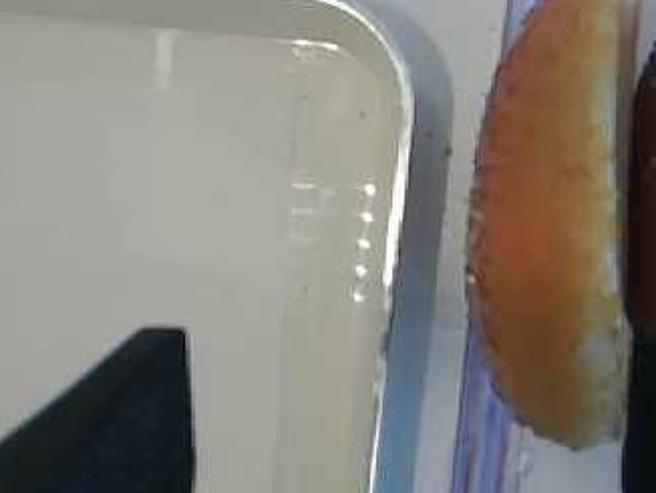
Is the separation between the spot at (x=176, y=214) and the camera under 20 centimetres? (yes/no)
No
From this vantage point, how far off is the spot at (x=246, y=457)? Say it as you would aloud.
Twenty-seven centimetres
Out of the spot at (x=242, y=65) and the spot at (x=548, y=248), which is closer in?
The spot at (x=548, y=248)
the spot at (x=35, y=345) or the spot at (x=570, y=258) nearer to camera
The spot at (x=570, y=258)
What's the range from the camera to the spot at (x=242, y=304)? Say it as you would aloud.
Twenty-seven centimetres
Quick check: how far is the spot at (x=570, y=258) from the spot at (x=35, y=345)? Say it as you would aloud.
Seventeen centimetres
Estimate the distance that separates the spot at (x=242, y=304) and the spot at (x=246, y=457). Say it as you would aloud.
Four centimetres
